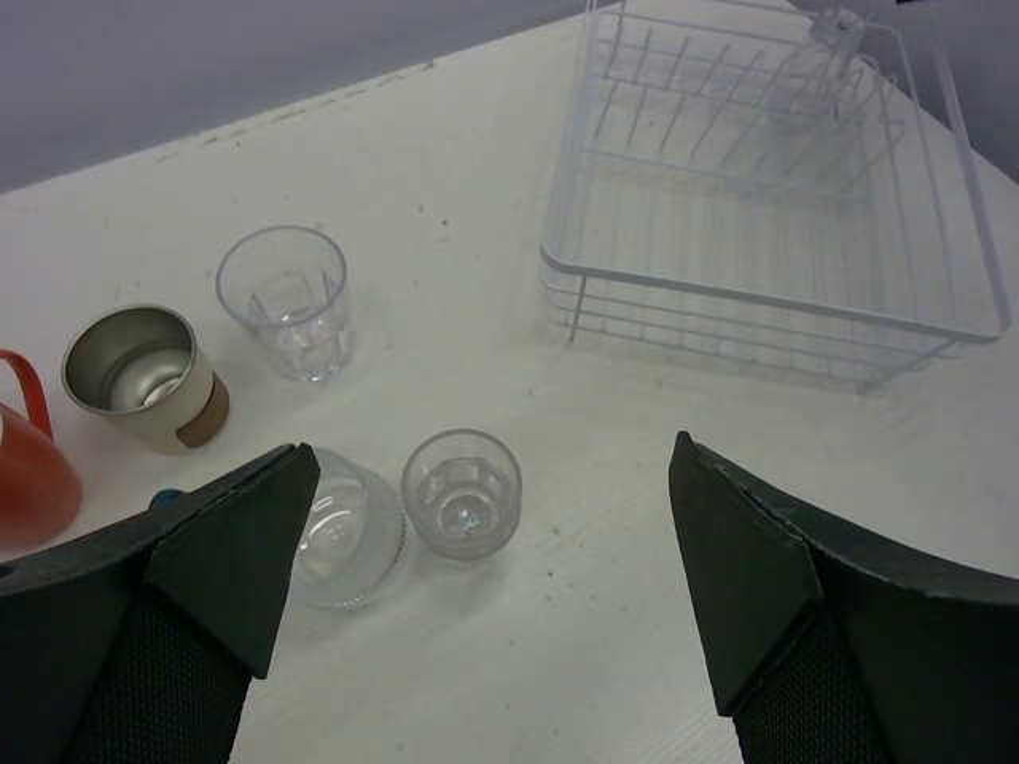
<question>From this photo, how wide is the small tumbler @ (x=281, y=279)? (Unit: centimeters) Reply in plain English.</question>
<answer>About 10.6 centimeters.</answer>
<question>Tell me: the rack @ (x=726, y=223) or the small tumbler @ (x=281, y=279), which is nearer the camera? Reply in plain English.</question>
<answer>Should be the small tumbler.</answer>
<question>Measure how far the small tumbler @ (x=281, y=279) and the beige cup @ (x=136, y=370) are from each other. (Unit: centimeters) Reply in plain English.</question>
<answer>Best guess: 11.6 centimeters.</answer>
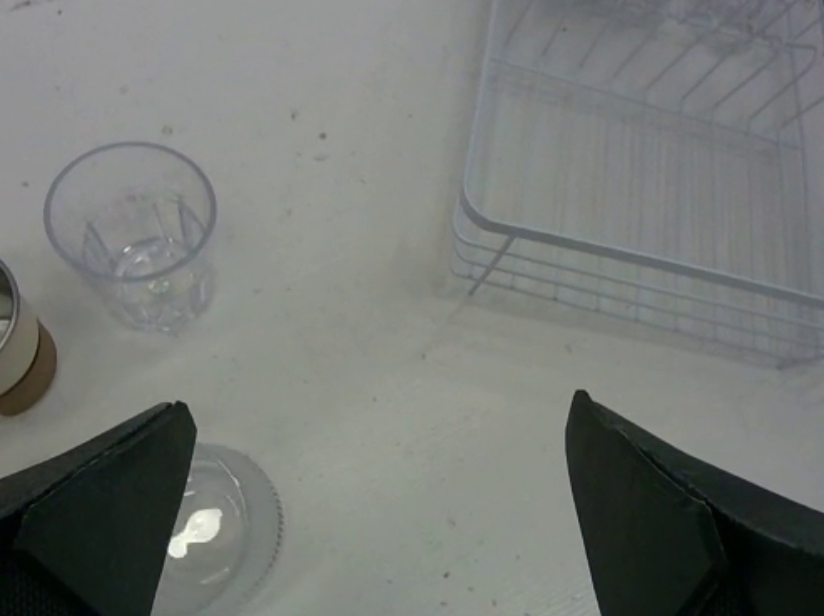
<question>Tell me: the rack @ (x=667, y=177) or the small tumbler @ (x=132, y=209), which is nearer the camera? Reply in plain English.</question>
<answer>Should be the small tumbler.</answer>
<question>Measure how far the small tumbler @ (x=132, y=209) and the rack @ (x=667, y=177) are from each other. (Unit: centimeters) Reply in plain English.</question>
<answer>Best guess: 39.7 centimeters.</answer>
